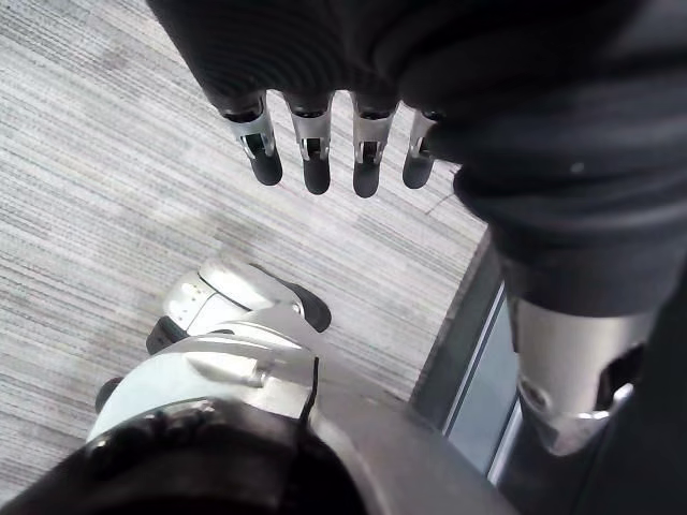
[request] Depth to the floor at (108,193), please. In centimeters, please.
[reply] Depth: 50.8 cm.
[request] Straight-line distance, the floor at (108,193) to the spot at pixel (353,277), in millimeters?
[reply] It comes to 420 mm.
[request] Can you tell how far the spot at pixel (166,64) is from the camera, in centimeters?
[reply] 52.7 cm from the camera.
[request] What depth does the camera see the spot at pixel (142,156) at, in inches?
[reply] The camera is 20.5 in from the spot at pixel (142,156).
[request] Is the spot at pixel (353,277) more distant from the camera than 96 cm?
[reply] No.
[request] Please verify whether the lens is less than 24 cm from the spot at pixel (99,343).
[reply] No.
